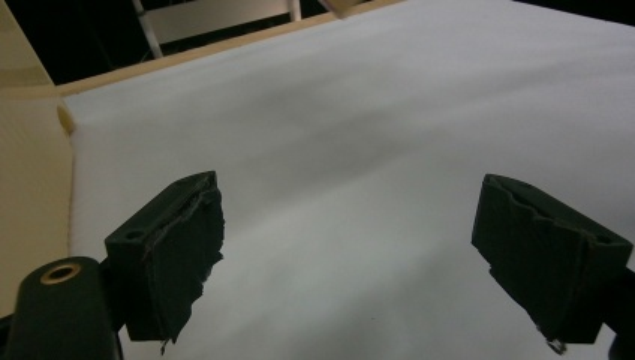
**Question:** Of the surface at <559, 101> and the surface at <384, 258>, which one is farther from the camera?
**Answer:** The surface at <559, 101>

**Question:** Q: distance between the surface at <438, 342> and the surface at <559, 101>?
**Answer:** About 26.1 cm

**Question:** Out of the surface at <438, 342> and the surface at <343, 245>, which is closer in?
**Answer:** The surface at <438, 342>

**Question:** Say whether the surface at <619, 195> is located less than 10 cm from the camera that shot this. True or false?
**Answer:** False

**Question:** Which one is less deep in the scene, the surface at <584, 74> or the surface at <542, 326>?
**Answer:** The surface at <542, 326>

